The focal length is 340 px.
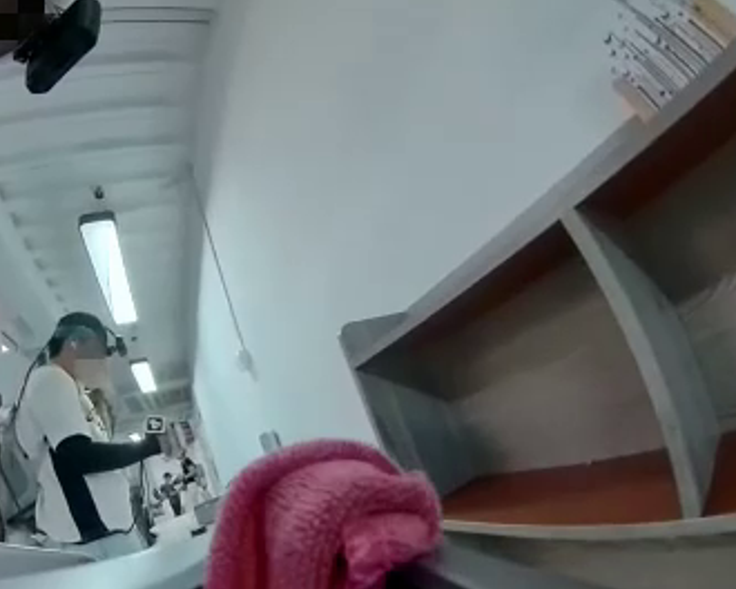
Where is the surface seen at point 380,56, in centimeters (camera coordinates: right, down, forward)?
(3.2, -38.3, 50.8)

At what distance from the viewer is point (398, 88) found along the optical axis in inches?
19.39

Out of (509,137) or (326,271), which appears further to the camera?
(326,271)

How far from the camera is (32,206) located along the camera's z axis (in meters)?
1.369

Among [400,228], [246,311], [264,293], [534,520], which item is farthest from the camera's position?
[246,311]

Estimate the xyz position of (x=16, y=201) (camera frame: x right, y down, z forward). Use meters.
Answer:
(-1.916, -0.628, 1.281)

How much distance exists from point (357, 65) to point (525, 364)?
54.4 centimetres

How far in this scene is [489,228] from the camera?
1.333 feet

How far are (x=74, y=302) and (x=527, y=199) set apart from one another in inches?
122.85

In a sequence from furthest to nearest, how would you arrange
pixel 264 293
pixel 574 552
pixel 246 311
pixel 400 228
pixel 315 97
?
1. pixel 246 311
2. pixel 264 293
3. pixel 315 97
4. pixel 400 228
5. pixel 574 552

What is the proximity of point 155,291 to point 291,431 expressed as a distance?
7.553 feet

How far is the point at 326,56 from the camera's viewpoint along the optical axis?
2.032 ft

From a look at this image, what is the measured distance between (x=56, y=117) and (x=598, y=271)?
6.699 feet

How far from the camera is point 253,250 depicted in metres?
1.121

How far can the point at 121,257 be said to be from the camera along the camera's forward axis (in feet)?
5.408

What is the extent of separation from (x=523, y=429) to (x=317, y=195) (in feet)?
1.932

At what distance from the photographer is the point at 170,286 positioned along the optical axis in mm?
2676

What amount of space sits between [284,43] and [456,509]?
3.300ft

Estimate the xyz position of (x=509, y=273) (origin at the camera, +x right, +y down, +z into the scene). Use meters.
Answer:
(0.123, -0.020, 0.293)

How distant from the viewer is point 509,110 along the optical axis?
36.3cm

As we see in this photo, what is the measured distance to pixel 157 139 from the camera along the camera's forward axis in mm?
1592

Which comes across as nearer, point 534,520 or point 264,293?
point 534,520
